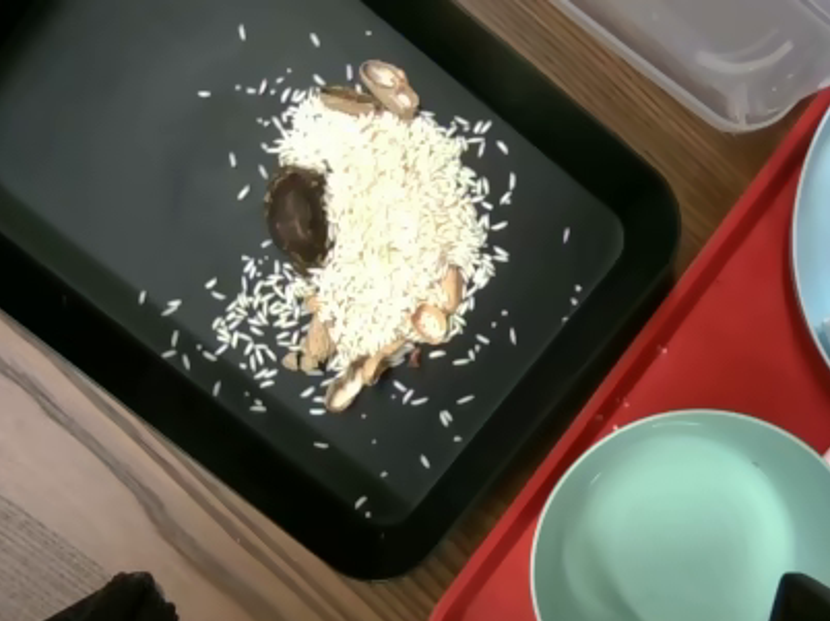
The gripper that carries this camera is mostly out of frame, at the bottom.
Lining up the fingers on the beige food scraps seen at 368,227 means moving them 4.0 centimetres left and 0.8 centimetres up.
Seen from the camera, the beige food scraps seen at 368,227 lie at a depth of 26.3 centimetres.
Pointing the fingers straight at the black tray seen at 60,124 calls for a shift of 16.8 centimetres left and 4.4 centimetres up.
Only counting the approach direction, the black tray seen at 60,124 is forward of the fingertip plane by 21.8 centimetres.
